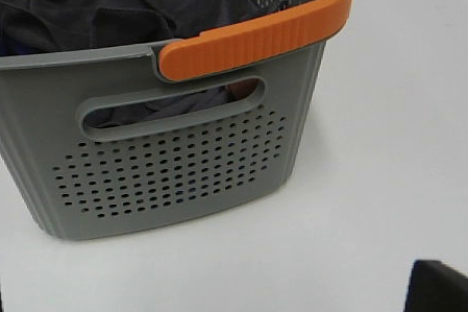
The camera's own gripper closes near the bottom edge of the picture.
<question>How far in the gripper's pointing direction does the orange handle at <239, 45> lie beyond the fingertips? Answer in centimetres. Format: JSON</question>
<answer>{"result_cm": 19.6}</answer>
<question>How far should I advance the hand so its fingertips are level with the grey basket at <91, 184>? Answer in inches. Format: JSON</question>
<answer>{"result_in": 9.2}</answer>
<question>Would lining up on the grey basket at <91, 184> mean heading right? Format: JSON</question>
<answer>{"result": false}</answer>
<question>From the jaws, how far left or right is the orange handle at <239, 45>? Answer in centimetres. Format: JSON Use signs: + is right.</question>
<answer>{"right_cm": 2.3}</answer>
